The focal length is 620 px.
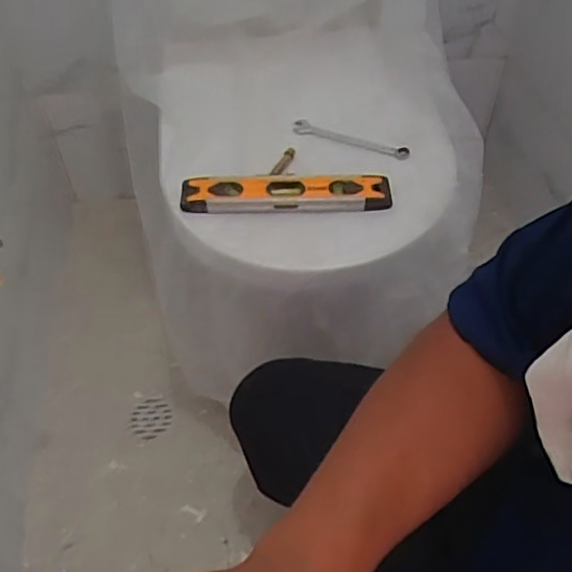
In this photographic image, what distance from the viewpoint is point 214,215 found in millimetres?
641

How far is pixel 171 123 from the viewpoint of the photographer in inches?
28.60

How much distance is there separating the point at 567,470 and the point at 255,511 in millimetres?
588

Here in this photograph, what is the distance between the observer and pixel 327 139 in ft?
2.339

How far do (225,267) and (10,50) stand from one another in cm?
65.8

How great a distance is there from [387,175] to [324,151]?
0.258 feet

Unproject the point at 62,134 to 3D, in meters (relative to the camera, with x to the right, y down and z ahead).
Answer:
(-0.409, -0.278, 1.121)

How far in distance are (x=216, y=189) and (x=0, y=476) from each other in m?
0.450

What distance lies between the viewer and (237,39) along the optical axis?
2.623 feet

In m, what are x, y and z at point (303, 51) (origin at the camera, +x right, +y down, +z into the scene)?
(0.024, -0.324, 0.847)

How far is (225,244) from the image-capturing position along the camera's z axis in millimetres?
615

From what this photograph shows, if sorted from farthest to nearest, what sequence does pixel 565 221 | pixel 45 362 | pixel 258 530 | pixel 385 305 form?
pixel 45 362 → pixel 258 530 → pixel 385 305 → pixel 565 221

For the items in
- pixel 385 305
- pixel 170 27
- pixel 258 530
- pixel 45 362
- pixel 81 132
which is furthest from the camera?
pixel 81 132

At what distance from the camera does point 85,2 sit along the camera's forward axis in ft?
3.025

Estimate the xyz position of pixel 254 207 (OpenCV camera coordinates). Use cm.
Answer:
(-3.3, -8.2, 64.0)

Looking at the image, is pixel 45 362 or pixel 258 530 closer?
pixel 258 530

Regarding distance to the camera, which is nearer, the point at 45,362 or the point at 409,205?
the point at 409,205

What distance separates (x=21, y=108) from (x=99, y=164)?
0.222 meters

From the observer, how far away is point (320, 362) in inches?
27.64

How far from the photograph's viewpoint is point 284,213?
25.32 inches

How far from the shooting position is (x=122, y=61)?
0.826 m

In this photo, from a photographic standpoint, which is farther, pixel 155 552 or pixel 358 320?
pixel 155 552

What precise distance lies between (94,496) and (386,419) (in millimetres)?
639
